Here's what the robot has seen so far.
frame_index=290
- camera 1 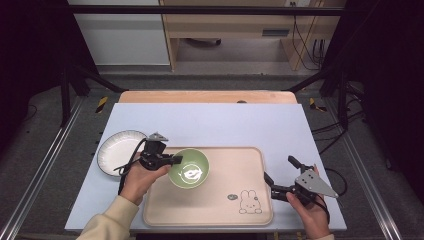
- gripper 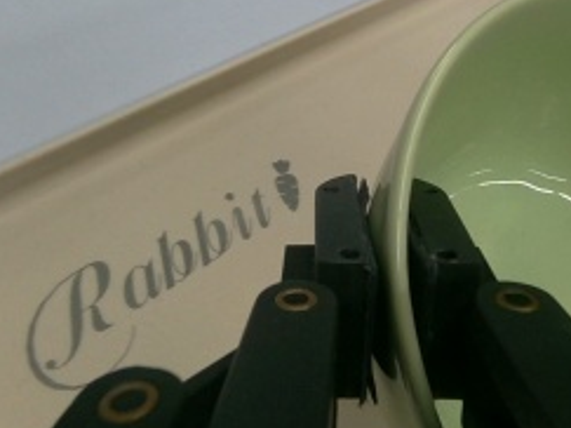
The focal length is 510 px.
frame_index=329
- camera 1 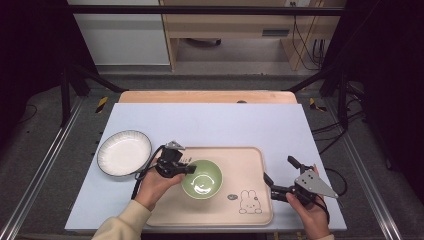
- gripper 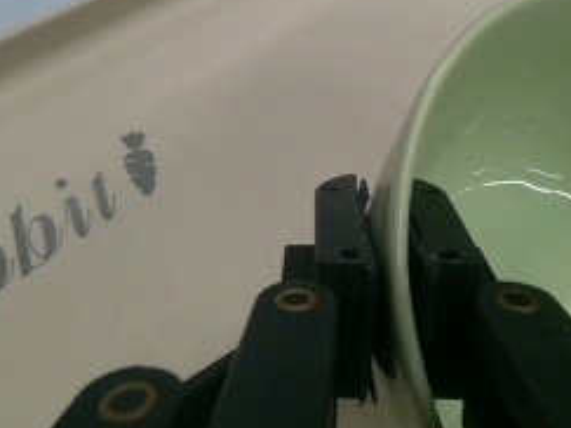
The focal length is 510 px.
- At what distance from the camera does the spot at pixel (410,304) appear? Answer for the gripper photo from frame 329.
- about 3 inches
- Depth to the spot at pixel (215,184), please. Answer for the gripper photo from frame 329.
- about 6 inches
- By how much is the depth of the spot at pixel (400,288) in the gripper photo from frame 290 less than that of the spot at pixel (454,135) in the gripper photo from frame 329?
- 2 inches
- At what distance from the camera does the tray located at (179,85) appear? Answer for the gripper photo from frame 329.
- about 6 inches
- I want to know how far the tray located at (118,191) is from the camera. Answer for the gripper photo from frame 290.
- about 7 inches
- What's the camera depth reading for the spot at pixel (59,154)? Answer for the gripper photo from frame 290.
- about 6 inches
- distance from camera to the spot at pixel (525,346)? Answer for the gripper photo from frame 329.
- about 2 inches
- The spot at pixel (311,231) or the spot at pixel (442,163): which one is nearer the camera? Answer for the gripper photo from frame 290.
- the spot at pixel (442,163)
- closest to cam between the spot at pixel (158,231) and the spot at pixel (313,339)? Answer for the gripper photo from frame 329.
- the spot at pixel (313,339)
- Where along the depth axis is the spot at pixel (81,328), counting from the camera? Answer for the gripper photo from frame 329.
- about 5 inches
